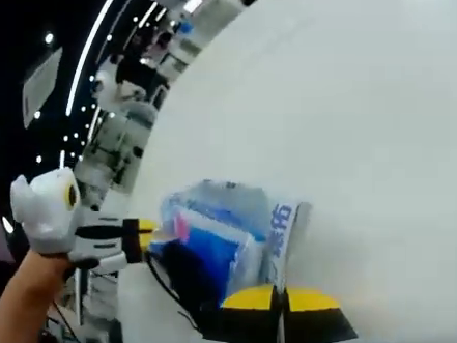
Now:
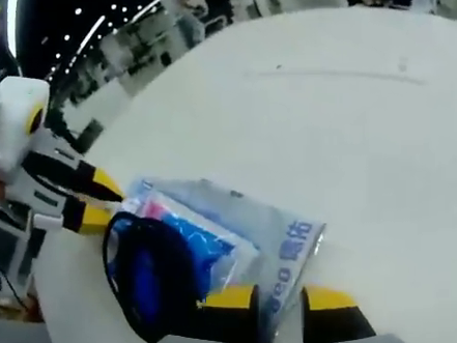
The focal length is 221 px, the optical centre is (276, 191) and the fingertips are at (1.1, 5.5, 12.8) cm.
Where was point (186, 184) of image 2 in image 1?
[197, 188]
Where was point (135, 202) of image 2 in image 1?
[167, 222]
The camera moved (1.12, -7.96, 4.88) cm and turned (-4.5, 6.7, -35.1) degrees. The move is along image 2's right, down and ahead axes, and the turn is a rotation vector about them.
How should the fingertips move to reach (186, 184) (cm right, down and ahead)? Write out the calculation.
In image 1: (197, 188)
Lens distortion: small
With the camera's turn undone = (197, 188) rotated by (4.5, -6.7, 35.1) degrees = (190, 115)
Disparity in y = 115 - 184 = -69 px
Pixels from centre = 115 - 191 = -76 px
Depth = (focal length * move down - pixels from centre * move ahead) / disparity = (221 * (-7.96) - (-76) * 4.88) / (-69) = (-1759.16 - (-370.88)) / (-69) = -1388.28 / (-69) = 20.1 cm
Right of the camera ~ -8.8 cm
Down from the camera ~ -0.6 cm
From the fingertips = (right, down, depth) - fingertips = (-8.8, -0.6, 20.1) - (1.1, 5.5, 12.8) = (-9.9, -6.1, 7.3) cm
If I closed now, would that point be between the fingertips? no
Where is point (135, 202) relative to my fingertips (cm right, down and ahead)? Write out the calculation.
In image 1: (167, 222)
Lens distortion: too large to triangulate
Depth ~ 19.3 cm
Right of the camera ~ -14.5 cm
Down from the camera ~ 1.2 cm
From the fingertips = (right, down, depth) - fingertips = (-14.5, 1.2, 19.3) - (1.1, 5.5, 12.8) = (-15.6, -4.3, 6.5) cm
If I closed now, would that point be between the fingertips? no
